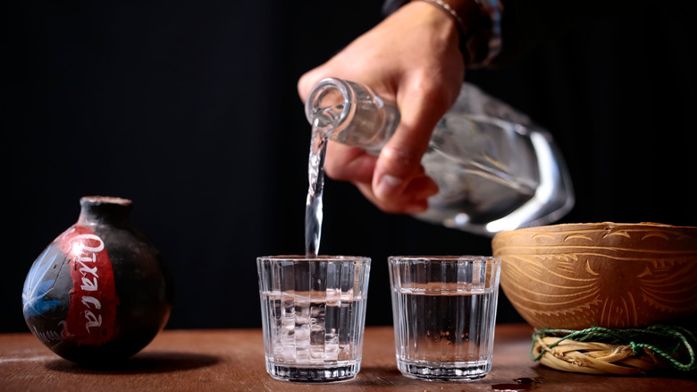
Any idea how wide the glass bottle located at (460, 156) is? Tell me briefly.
The span of the glass bottle located at (460, 156) from edge to edge is 80 millimeters.
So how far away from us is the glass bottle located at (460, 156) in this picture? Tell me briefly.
Along the camera's viewing axis, the glass bottle located at (460, 156) is 509 millimeters out.
